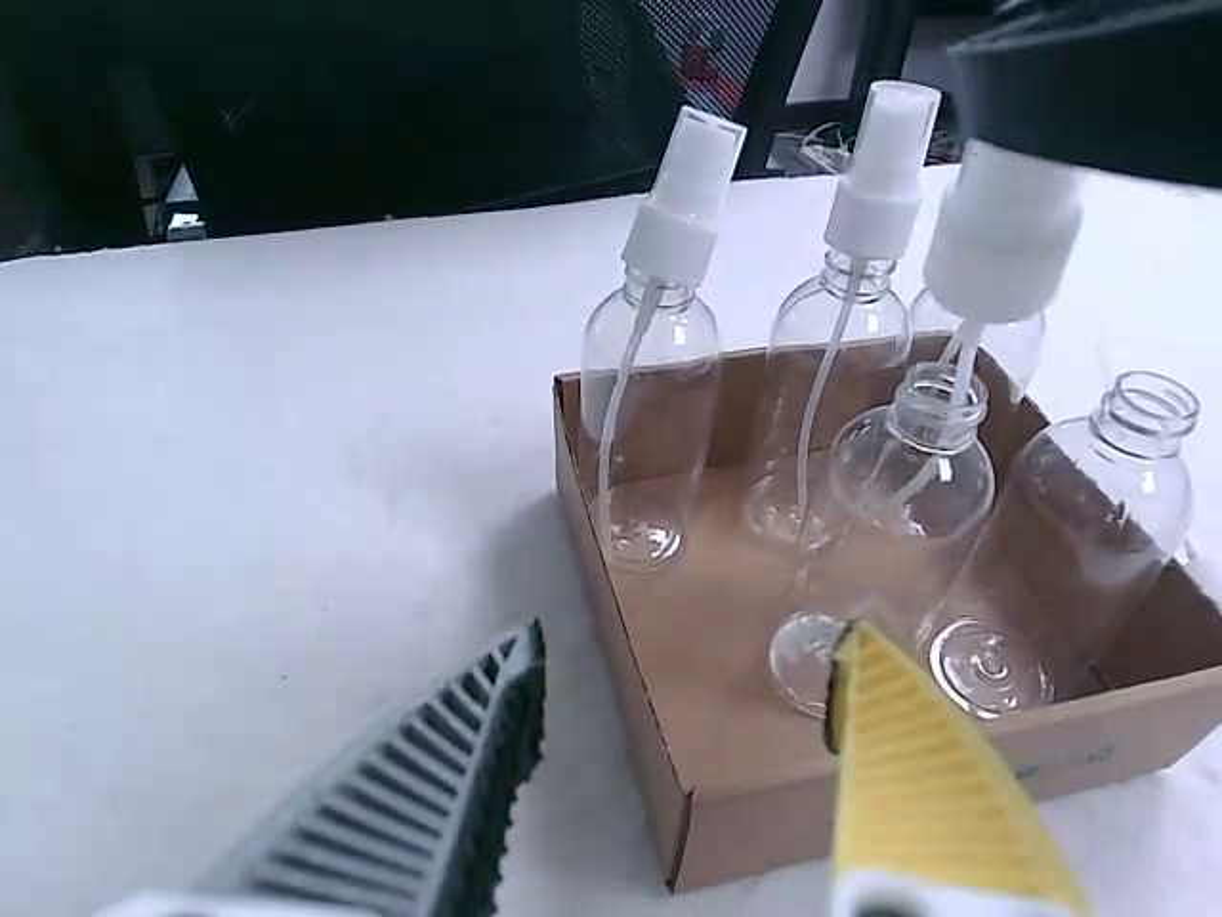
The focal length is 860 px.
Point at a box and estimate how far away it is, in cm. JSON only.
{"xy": [690, 660], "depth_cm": 28.6}
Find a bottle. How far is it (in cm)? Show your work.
Position in the image: (652, 344)
Opposite edges: (586, 330), (719, 343)
Size in the image = √((719 - 586)² + (343 - 330)²) = 134 px
True size ≈ 4.0 cm
Depth = focal length × true size / size in the image = 860 × 4.0 / 134 = 25.7 cm
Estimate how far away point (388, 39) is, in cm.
57.5
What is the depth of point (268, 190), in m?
0.663
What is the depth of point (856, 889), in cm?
7.9
